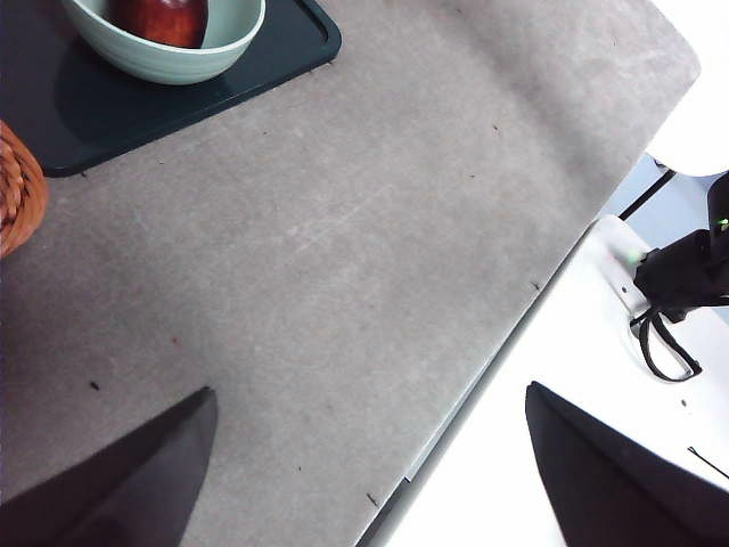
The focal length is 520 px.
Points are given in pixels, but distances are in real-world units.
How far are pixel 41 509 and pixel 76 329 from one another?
0.216 metres

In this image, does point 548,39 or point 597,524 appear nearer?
point 597,524

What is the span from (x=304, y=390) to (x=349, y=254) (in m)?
0.100

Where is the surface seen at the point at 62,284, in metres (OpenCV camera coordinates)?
(-0.161, 0.005, 0.269)

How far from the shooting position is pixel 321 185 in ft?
1.216

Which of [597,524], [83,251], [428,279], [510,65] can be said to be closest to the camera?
[597,524]

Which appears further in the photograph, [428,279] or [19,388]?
[428,279]

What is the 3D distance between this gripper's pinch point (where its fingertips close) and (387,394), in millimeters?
209

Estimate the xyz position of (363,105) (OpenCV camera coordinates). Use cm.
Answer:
(-0.8, -13.8, 42.3)

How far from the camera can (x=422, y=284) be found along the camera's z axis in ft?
1.228

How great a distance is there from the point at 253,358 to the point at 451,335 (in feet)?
0.469

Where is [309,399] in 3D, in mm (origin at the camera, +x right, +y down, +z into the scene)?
(-37, 73, 303)

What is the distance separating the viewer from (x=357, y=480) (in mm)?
296

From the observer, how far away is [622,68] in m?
0.651

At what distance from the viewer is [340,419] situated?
0.306m

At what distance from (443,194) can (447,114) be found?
0.292ft

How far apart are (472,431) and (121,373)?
0.216m

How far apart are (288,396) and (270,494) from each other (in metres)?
0.052

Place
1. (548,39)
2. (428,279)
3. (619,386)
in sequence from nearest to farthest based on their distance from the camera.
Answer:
(428,279) → (619,386) → (548,39)

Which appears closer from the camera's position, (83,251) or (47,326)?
(47,326)

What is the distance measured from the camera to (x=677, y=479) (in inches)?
3.12

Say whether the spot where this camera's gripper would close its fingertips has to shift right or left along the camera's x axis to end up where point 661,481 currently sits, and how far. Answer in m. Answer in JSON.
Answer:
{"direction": "right", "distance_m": 0.043}

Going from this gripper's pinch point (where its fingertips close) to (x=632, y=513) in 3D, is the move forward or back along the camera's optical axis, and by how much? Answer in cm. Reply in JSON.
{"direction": "back", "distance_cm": 4.4}

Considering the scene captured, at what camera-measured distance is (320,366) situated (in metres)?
0.315

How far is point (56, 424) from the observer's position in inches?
9.62

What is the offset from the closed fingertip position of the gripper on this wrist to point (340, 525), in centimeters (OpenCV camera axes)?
(-1.9, 10.7, 15.9)

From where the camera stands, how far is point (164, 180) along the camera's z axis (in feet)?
1.044
